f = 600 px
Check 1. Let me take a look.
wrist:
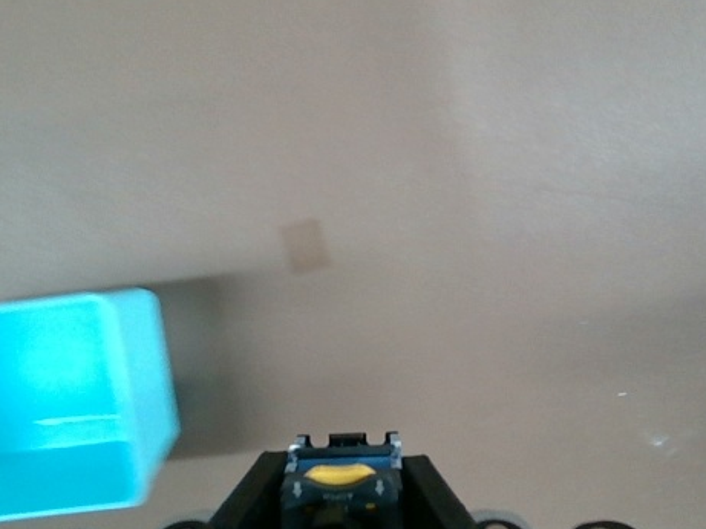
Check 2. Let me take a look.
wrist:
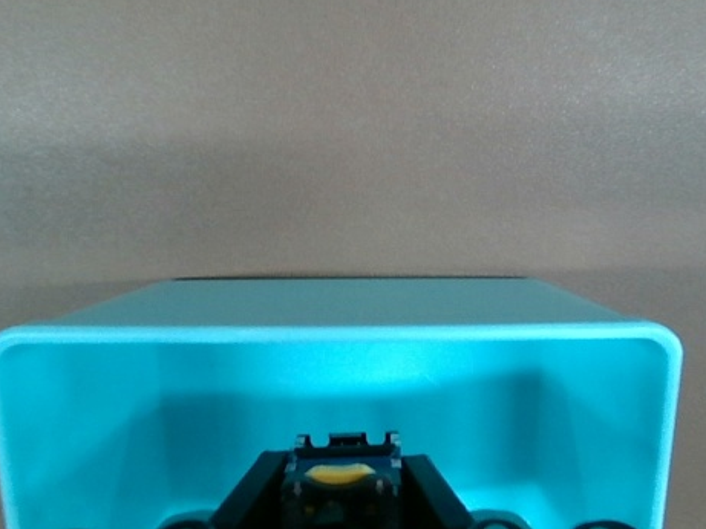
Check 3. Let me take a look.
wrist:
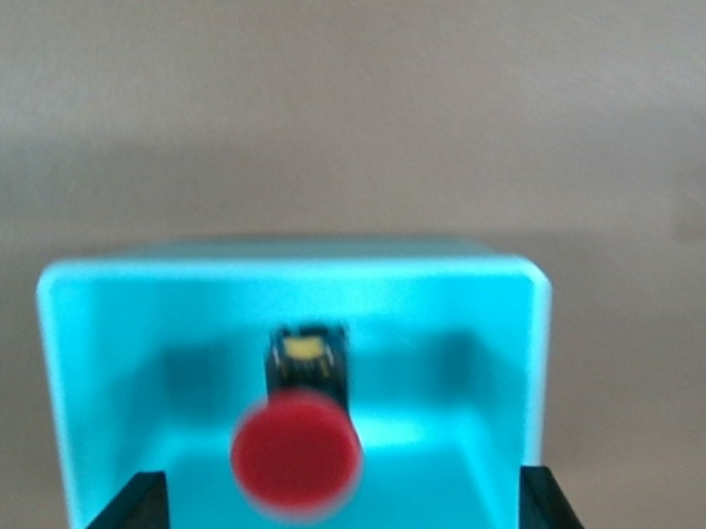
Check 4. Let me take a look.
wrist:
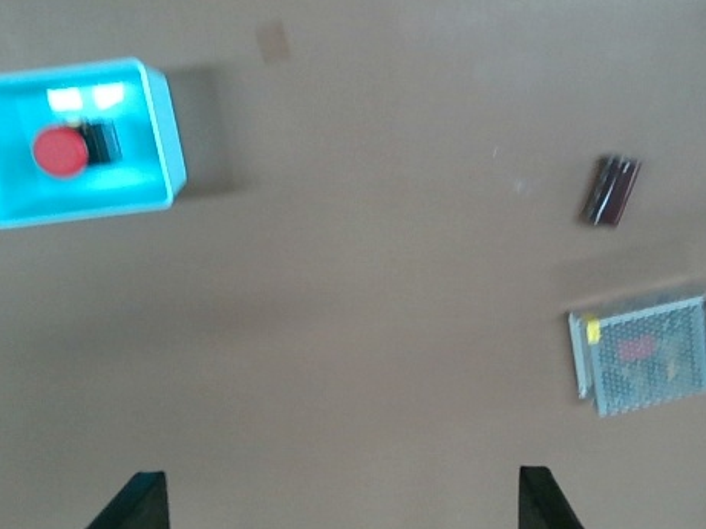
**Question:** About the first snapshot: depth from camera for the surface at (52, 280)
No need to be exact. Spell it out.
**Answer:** thirty-six centimetres

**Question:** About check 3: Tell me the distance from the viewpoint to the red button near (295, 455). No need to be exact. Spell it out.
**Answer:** seventeen centimetres

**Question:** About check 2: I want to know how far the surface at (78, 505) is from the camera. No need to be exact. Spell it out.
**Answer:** fifteen centimetres

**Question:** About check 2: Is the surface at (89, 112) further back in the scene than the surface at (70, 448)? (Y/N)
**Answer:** Y

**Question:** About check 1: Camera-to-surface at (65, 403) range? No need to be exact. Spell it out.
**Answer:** thirty-seven centimetres

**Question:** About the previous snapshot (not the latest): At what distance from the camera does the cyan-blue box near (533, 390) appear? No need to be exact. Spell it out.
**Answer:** eighteen centimetres

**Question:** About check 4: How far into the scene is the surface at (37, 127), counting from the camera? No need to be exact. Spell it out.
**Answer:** fifty-two centimetres

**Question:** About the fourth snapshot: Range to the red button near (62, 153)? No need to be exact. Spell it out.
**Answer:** forty-five centimetres

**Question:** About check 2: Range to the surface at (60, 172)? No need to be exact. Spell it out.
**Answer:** eighteen centimetres

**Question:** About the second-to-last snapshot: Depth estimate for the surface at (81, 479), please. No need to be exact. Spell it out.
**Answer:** eighteen centimetres

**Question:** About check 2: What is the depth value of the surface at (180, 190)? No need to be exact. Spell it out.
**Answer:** eighteen centimetres

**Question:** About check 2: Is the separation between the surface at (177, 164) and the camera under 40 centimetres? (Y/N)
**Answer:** Y

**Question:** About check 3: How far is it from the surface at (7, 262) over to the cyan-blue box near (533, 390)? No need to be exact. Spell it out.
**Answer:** twenty centimetres

